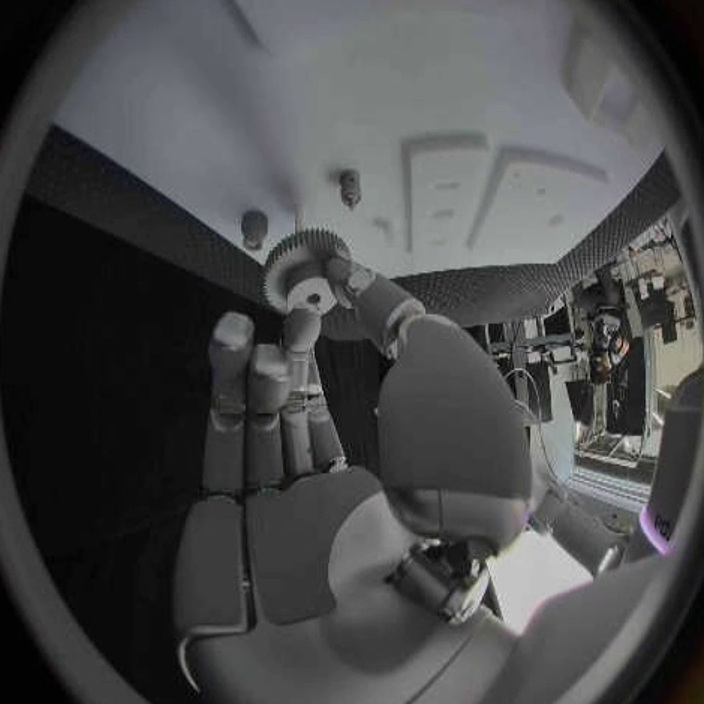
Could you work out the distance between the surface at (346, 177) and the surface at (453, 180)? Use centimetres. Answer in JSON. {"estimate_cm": 7.3}
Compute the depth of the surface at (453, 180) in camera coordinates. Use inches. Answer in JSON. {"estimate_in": 4.3}
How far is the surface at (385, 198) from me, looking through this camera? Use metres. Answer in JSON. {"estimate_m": 0.136}
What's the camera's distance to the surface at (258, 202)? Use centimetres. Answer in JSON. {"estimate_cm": 12.8}
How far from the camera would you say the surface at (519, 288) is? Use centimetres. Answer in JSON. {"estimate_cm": 29.0}
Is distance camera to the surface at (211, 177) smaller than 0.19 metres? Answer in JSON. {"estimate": true}
